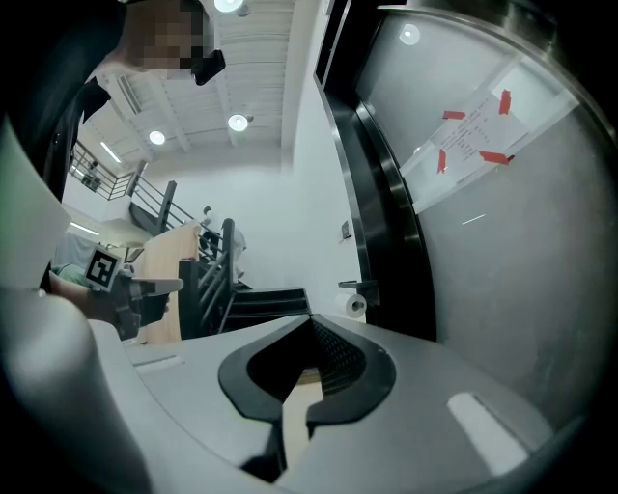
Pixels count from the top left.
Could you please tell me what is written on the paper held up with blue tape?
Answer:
The tape holding up the paper is actually red, not blue, and the writing is too small to read clearly.
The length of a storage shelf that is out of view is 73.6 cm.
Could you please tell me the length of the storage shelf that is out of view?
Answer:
The storage shelf is 73.6 cm long.
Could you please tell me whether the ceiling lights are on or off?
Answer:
They are on.
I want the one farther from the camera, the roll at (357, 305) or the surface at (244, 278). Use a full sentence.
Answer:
Of the roll at (357, 305) and the surface at (244, 278), the one with the larger depth is the surface at (244, 278).
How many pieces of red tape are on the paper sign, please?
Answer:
Four pieces.
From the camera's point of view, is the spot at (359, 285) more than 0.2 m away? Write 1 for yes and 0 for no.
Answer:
1
